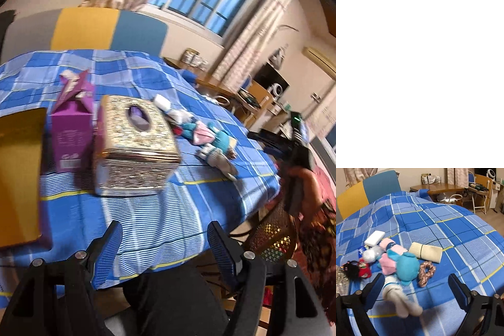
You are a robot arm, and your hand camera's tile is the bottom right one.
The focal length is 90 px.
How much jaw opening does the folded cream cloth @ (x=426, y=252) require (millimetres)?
Roughly 46 millimetres.
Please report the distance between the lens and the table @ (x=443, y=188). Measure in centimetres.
Roughly 74.5 centimetres.
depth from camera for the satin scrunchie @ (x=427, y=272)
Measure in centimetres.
Estimated at 22.5 centimetres.
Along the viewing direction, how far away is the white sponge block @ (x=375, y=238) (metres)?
Estimated at 0.355 metres.
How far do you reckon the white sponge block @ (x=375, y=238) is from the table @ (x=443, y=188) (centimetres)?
Close to 84.5 centimetres.
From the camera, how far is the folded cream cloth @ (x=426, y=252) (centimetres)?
Looks like 26.0 centimetres.
